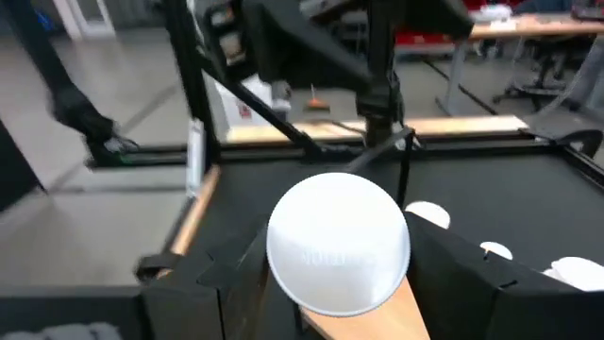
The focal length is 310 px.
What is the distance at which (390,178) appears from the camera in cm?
58.2

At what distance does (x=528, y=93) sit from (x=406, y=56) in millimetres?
1942

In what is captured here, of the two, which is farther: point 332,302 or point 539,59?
point 539,59

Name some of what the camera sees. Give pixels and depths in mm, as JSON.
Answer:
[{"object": "cap", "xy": [337, 243], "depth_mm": 92}]

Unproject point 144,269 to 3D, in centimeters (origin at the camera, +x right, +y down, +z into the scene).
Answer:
(-22.7, 14.0, 43.2)

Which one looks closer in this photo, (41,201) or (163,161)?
(163,161)

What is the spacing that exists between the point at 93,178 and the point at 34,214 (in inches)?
17.32

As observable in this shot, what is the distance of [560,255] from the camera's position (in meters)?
0.41

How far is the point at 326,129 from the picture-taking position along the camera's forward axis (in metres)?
0.77

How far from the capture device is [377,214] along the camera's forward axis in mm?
96

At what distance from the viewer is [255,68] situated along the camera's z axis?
0.19 metres

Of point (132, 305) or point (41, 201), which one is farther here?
point (41, 201)

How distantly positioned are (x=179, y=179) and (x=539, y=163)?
218.6 cm

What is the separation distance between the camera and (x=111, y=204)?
2.07m

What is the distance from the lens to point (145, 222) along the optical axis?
74.27 inches

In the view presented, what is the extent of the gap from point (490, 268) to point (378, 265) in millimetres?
32

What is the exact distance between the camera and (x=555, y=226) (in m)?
0.45

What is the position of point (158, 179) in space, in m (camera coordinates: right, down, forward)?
(-1.103, 0.065, 2.298)
